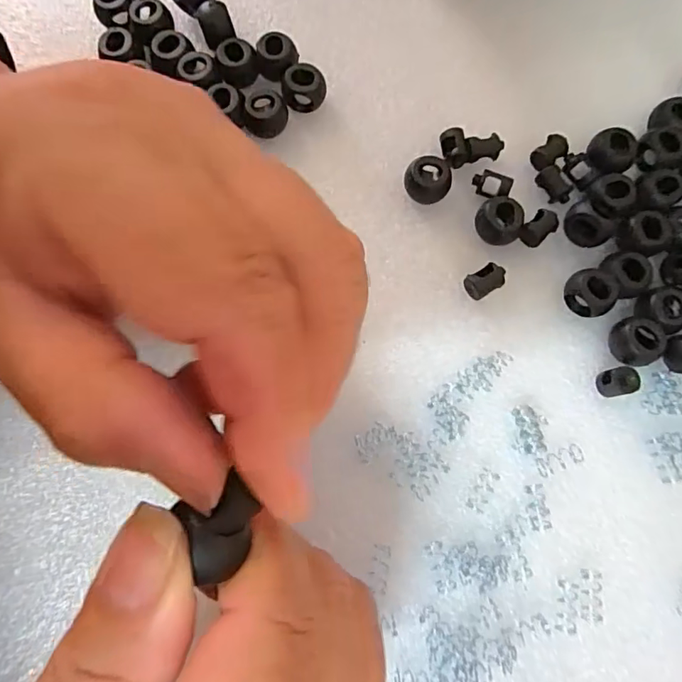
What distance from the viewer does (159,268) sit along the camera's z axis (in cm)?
7.4

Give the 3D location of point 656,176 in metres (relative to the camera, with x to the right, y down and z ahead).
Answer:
(0.121, -0.063, 0.193)

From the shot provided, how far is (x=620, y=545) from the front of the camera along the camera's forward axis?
0.571 feet

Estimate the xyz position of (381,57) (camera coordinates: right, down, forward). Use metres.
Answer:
(0.018, -0.122, 0.217)

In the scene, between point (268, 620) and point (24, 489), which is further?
point (24, 489)

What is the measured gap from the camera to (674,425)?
0.594ft

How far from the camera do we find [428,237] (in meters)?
0.199

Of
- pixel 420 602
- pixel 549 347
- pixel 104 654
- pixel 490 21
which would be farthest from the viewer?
pixel 490 21

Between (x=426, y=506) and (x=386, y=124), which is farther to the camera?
(x=386, y=124)

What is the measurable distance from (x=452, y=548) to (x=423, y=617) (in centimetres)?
2.4

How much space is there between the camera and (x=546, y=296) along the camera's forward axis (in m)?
0.197

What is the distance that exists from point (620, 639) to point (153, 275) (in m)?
0.188

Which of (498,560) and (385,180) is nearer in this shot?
(498,560)

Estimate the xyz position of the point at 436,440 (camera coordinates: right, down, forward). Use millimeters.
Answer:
(34, 35, 179)

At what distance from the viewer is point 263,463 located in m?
0.088

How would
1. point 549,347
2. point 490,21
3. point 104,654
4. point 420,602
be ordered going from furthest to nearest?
point 490,21
point 549,347
point 420,602
point 104,654

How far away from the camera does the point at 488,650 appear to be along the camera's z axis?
0.538 ft

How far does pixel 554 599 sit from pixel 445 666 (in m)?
0.042

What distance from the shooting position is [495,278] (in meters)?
0.189

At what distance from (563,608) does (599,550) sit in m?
0.023

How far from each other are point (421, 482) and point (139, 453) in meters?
0.113

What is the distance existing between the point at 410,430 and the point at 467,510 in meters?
0.033

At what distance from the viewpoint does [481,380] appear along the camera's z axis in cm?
18.4
